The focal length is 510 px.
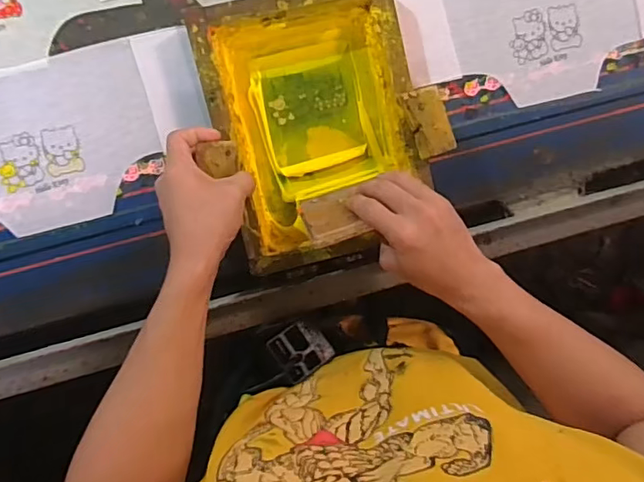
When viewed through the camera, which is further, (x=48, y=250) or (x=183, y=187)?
(x=48, y=250)

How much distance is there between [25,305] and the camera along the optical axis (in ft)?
1.855

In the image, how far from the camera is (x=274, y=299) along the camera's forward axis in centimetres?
57.5

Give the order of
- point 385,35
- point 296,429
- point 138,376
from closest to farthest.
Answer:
point 296,429 → point 138,376 → point 385,35

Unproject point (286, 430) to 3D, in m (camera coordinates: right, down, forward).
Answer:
(-0.025, 0.142, 0.384)

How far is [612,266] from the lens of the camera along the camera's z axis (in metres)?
1.535

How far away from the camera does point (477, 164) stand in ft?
1.914

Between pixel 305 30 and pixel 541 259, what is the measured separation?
4.540 ft

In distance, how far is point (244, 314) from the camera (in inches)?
22.66

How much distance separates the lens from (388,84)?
53.4 cm

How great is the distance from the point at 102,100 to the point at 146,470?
361mm

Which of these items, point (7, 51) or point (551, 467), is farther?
point (7, 51)

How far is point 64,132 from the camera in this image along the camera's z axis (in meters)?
0.547

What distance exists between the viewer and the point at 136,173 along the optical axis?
55.2 centimetres

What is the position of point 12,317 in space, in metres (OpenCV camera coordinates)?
(-0.323, 0.081, 0.566)

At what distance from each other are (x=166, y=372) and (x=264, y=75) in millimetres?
315

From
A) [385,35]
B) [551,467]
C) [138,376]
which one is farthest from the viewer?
[385,35]

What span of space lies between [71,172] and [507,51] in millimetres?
486

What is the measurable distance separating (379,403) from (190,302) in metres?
0.184

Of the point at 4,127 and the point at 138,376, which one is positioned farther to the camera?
the point at 4,127

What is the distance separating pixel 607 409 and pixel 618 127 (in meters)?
0.344

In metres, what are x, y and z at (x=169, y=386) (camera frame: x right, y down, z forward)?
(-0.126, 0.123, 0.440)

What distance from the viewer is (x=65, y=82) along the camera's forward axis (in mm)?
543
